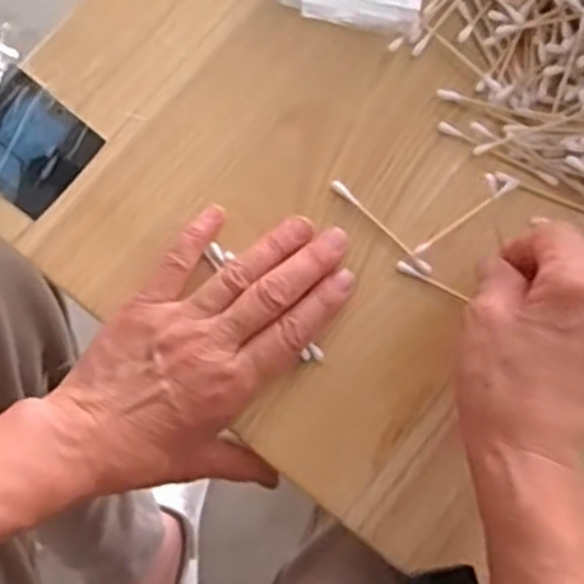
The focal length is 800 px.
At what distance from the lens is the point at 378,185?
451mm

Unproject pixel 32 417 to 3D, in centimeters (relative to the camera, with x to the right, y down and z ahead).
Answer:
(-12.3, 5.9, 36.9)

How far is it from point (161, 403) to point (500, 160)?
0.766 feet

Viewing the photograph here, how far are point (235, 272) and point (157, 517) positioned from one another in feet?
1.32

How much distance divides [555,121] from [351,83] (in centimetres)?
11.3

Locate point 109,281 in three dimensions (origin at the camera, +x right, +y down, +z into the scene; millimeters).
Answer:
(-99, -6, 423)

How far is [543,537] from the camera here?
1.045 feet

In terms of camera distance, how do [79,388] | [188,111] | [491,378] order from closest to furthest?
[491,378] < [79,388] < [188,111]

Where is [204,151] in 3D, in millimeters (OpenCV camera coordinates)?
(-50, -79, 442)

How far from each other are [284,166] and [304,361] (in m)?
0.11

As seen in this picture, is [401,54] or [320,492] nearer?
[320,492]

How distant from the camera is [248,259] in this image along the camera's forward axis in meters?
0.42

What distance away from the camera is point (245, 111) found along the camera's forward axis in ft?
1.47

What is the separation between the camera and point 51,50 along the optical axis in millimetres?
440

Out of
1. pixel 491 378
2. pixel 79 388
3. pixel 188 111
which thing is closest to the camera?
pixel 491 378

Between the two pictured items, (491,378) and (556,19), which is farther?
(556,19)

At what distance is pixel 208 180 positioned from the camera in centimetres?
43.9

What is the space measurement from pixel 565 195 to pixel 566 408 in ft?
0.52

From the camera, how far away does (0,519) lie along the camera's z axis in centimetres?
34.1

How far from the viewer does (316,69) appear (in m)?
0.46

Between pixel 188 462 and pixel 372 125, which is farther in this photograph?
pixel 372 125

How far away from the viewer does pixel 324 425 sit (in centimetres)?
42.5

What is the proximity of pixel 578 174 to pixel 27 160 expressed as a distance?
30.4 cm
